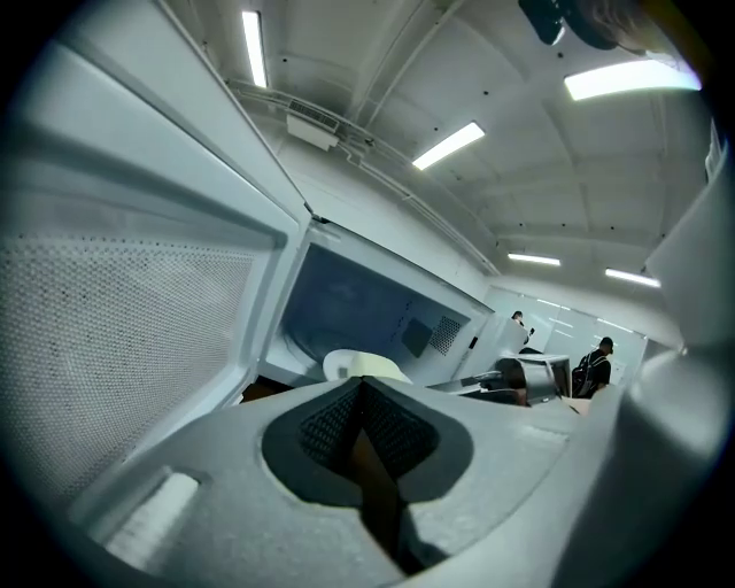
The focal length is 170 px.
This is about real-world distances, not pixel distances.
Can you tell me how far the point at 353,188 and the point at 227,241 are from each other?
3684 millimetres

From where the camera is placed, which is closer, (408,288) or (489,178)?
(408,288)

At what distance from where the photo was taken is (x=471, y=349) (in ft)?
0.928

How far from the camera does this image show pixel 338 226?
8.12 inches

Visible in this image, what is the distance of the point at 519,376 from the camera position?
0.120 metres

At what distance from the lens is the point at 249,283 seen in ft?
0.457

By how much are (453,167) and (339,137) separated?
7.280 feet

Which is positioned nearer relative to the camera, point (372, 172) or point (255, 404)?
point (255, 404)

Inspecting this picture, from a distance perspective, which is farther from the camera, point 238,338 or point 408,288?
point 408,288

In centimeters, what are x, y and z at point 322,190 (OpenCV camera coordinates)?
(-84.2, -198.5, 302.3)

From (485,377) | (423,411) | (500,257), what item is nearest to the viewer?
(423,411)

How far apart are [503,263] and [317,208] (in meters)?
5.106

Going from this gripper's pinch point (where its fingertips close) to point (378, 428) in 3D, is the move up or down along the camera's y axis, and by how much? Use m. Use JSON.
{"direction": "down", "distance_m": 0.025}

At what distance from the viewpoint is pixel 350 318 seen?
517 millimetres

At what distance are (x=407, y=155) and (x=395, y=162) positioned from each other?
0.359 m

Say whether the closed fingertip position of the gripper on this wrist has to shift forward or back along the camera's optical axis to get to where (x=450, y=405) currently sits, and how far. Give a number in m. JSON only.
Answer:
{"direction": "back", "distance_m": 0.043}

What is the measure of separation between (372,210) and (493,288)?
13.642 ft

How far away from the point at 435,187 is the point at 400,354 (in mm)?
3900

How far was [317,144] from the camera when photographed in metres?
2.667

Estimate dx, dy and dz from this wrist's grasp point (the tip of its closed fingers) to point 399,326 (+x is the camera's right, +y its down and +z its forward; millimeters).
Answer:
(91, 48, 395)

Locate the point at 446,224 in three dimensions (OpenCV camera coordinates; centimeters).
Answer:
(176.6, -149.8, 347.5)

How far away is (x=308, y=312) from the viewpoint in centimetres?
48.3

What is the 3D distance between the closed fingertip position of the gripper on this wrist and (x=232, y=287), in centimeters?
12.7

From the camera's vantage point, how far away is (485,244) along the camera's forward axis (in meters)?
3.883

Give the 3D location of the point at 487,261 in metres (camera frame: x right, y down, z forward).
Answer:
(3.230, -0.832, 4.027)

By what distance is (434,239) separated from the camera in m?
3.838

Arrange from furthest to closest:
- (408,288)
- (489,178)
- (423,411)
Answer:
(489,178) → (408,288) → (423,411)
